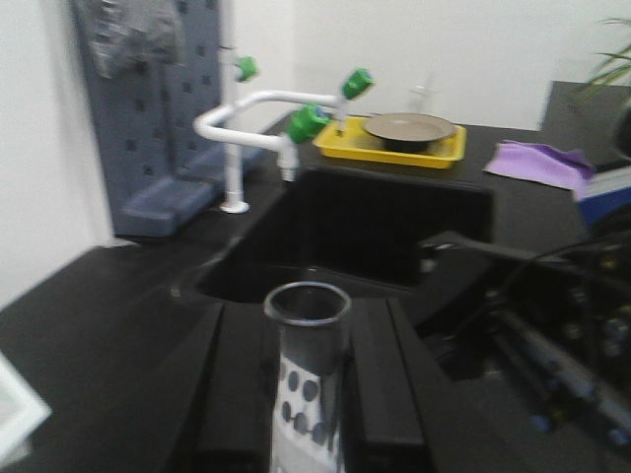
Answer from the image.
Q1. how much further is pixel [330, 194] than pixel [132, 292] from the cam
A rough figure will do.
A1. Around 0.38 m deeper.

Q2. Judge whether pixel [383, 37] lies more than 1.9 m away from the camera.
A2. No

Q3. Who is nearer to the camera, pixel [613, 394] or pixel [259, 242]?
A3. Pixel [613, 394], I think.

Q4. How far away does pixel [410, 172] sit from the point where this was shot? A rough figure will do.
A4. Pixel [410, 172] sits about 1.05 m away.

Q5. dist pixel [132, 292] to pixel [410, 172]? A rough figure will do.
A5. I get 0.63 m.

